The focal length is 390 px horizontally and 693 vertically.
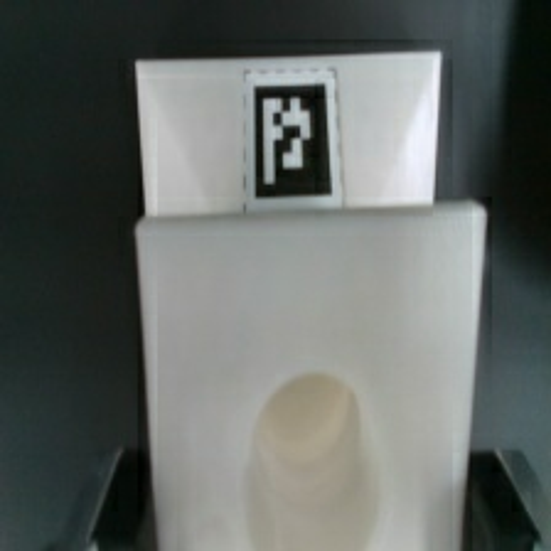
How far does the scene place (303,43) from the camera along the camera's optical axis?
0.121 m

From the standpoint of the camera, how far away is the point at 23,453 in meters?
0.139

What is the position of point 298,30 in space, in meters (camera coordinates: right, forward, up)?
(0.006, 0.120, 0.042)

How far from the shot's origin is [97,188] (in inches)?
4.95

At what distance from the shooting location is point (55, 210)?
0.126 meters

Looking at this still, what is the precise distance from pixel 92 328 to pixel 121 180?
3.1cm

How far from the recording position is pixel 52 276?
130 millimetres

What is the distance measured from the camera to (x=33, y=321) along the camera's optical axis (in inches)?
5.19

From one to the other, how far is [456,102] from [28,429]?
6.27 inches

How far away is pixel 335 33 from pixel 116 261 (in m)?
0.082

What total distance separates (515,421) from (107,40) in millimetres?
160

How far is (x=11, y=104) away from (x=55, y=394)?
5.6cm

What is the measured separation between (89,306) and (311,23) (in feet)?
0.295

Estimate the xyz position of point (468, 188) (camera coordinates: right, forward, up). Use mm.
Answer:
(64, 131, 16)

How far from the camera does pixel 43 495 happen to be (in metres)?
0.142

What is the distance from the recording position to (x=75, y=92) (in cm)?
12.1

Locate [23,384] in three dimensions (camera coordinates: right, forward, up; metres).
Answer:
(-0.089, 0.135, -0.022)

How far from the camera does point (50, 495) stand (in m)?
0.142
